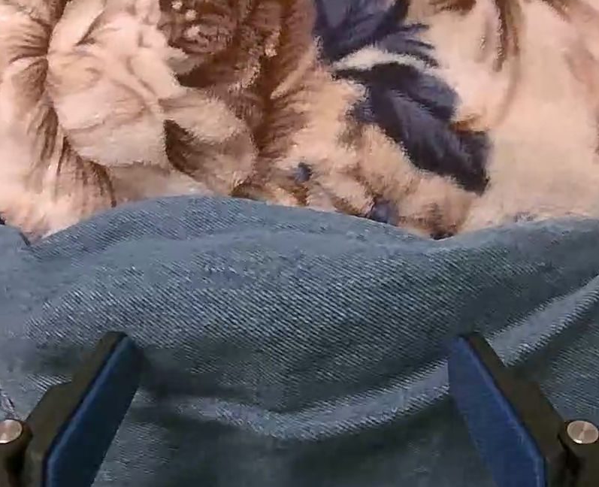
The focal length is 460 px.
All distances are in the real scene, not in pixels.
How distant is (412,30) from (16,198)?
8.29 inches

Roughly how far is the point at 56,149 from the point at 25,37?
76 millimetres

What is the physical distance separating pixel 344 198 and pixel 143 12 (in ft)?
0.45

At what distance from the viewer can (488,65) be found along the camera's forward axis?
0.18 metres

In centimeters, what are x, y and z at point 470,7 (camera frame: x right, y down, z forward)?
(7.7, -10.3, 17.6)

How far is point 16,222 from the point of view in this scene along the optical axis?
209mm

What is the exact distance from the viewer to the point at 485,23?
0.575 feet

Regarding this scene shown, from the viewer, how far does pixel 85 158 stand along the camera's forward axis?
0.662 ft

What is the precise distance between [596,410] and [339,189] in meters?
0.13

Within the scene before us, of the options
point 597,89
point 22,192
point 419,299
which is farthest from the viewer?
point 22,192

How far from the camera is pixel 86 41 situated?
0.20 meters

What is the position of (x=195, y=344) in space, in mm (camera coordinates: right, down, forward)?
(-29, 28, 125)

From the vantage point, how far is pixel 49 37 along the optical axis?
205 millimetres

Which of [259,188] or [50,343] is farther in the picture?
[259,188]

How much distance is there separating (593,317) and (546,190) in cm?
6.4

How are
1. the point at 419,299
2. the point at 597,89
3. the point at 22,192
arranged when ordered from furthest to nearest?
the point at 22,192, the point at 597,89, the point at 419,299

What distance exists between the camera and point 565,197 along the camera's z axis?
17.1 cm

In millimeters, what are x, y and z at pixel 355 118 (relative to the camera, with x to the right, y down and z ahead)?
(24, -52, 187)

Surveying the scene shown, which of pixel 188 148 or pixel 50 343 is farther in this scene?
pixel 188 148

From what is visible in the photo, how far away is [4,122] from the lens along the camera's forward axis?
8.21 inches

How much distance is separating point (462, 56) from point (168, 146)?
0.14 m

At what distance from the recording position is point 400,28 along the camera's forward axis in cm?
18.3

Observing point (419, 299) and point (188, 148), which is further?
point (188, 148)
